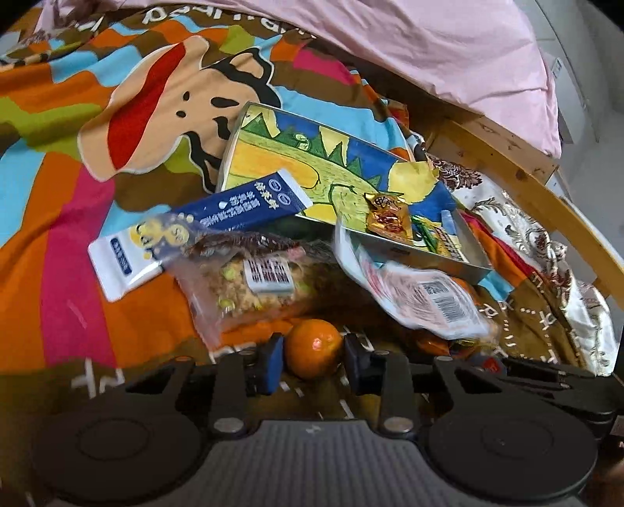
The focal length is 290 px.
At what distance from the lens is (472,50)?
501mm

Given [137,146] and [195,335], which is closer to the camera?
[195,335]

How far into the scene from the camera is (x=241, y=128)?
36.3 cm

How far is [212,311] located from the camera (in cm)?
14.4

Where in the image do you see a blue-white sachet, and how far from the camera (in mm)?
(206, 226), 186 mm

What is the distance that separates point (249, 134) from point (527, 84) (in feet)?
2.712

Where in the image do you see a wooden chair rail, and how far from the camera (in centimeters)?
(538, 194), 46.4 centimeters

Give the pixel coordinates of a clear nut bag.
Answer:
[257, 284]

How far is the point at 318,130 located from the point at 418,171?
0.196 metres

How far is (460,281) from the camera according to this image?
1.026ft

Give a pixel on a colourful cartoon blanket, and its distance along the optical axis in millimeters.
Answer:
(78, 175), 165 millimeters

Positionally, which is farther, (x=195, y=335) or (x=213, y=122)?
(x=213, y=122)

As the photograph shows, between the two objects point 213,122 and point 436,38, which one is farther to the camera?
point 436,38

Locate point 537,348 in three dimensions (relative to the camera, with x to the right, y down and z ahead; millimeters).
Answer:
(280, 96, 273)

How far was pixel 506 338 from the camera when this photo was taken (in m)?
0.286

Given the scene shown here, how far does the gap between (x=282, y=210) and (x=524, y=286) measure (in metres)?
0.347

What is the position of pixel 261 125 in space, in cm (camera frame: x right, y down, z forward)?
(-7.6, -21.3, 38.2)

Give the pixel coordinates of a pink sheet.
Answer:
(429, 43)

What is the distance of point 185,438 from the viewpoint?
5.1 cm

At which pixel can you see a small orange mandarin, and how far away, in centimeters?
[314,347], 13.7 centimeters

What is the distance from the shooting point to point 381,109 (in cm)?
54.9

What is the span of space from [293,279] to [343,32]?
2.035 ft

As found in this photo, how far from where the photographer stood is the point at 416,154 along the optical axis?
537mm
